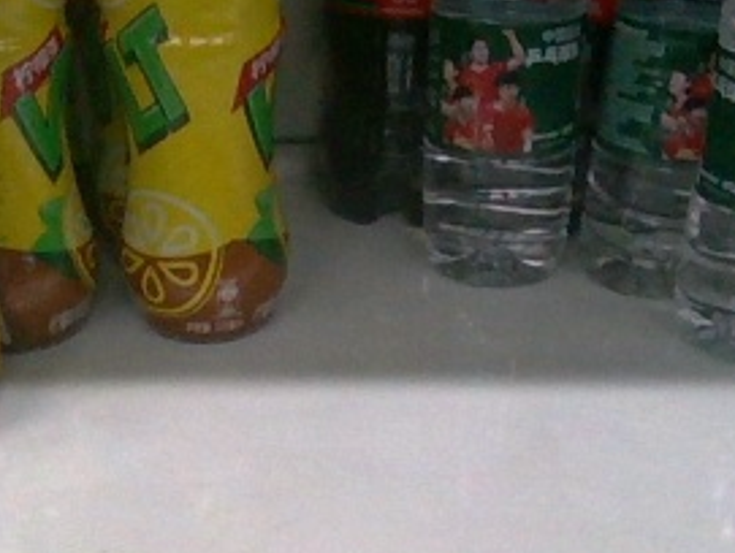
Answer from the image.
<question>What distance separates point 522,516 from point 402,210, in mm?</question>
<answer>I get 235 mm.</answer>
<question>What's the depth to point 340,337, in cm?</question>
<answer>44.5 cm.</answer>
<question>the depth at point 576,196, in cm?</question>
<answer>50.7 cm, roughly.</answer>
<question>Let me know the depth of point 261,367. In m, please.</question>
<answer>0.422 m or so.</answer>
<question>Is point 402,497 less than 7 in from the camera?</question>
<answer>no</answer>
